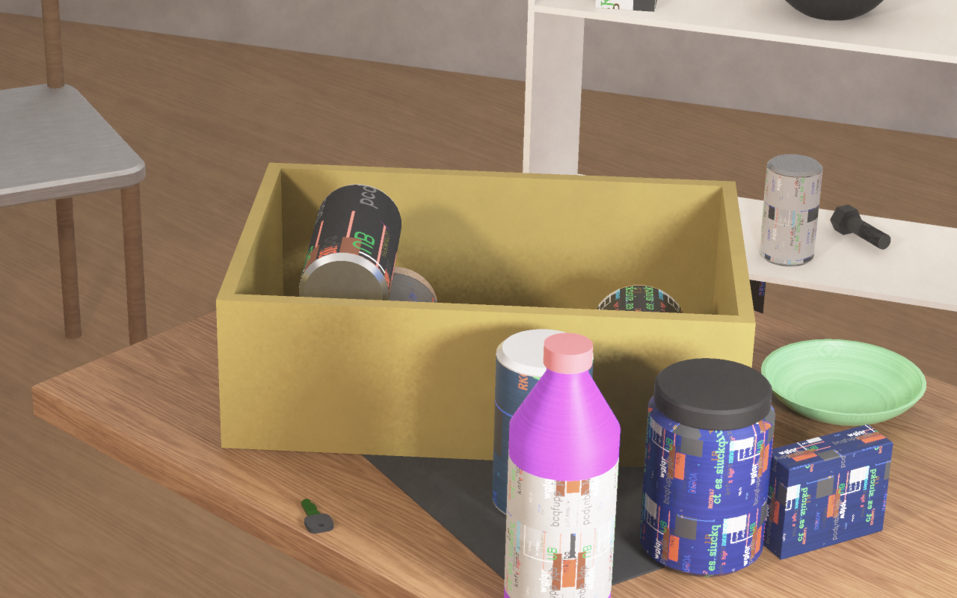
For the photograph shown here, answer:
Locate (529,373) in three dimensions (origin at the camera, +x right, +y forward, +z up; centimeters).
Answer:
(3.4, 140.1, -4.9)

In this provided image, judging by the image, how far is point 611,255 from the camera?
1.729m

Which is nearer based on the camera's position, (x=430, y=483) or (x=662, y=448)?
(x=662, y=448)

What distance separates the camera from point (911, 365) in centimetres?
162.9

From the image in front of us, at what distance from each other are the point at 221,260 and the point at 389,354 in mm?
2491

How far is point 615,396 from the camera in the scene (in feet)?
4.934

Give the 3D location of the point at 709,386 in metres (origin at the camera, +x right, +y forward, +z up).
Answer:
(0.150, 1.372, -0.057)

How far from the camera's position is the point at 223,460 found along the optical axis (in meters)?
1.527

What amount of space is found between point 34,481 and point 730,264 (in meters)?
1.875

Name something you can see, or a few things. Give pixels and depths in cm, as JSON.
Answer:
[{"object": "can", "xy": [353, 246], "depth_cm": 153.4}, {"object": "bottle", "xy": [561, 481], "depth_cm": 128.6}]

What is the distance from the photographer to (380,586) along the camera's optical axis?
4.601ft

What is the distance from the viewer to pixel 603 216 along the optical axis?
67.50 inches

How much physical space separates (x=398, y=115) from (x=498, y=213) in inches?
116.85

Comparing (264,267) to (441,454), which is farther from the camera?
(264,267)

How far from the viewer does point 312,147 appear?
447.7cm

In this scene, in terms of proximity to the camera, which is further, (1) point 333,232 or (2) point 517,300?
(2) point 517,300

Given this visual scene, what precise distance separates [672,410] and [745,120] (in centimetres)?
338.6

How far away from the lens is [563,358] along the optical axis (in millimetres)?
1272
